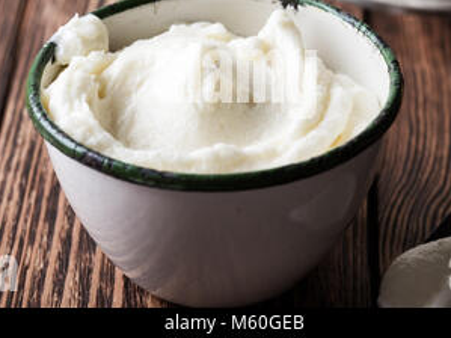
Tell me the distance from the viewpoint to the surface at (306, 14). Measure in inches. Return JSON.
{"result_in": 20.1}

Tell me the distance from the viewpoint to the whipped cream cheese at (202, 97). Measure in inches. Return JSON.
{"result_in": 18.2}

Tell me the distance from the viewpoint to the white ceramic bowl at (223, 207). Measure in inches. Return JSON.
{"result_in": 17.2}

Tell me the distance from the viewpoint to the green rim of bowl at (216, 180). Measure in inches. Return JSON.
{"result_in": 16.9}

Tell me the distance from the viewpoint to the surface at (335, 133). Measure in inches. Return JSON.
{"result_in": 18.1}

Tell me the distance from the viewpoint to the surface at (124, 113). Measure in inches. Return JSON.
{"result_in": 18.7}

